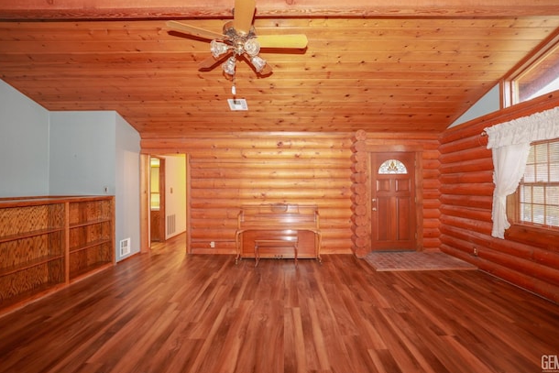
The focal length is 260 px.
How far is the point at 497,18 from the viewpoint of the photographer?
130 inches

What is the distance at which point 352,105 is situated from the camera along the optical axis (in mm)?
4977

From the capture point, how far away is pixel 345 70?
409cm

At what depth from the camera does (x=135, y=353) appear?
2453 millimetres

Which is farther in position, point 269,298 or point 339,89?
point 339,89

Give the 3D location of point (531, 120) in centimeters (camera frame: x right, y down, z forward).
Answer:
(363, -95, 361)

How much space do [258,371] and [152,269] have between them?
3507 mm

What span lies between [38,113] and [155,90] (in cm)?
259

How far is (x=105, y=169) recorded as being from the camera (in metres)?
5.27

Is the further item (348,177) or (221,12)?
(348,177)

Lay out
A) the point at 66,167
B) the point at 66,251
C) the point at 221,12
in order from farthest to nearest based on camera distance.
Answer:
the point at 66,167 → the point at 66,251 → the point at 221,12

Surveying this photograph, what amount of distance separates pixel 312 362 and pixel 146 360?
1511mm

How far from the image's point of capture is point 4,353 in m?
2.50

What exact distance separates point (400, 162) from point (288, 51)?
154 inches

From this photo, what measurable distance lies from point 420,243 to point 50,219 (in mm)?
7237

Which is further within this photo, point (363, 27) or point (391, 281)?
point (391, 281)

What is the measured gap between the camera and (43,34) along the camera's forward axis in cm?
358

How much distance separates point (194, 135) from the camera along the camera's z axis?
239 inches

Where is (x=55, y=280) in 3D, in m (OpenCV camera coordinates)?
(-3.56, 1.50, 4.14)

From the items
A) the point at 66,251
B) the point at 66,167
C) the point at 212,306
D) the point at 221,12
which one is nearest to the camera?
the point at 221,12

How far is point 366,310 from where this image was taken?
323 cm

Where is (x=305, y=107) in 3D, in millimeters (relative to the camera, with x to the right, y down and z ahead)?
(526, -1571, 5092)

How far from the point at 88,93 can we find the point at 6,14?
220 cm
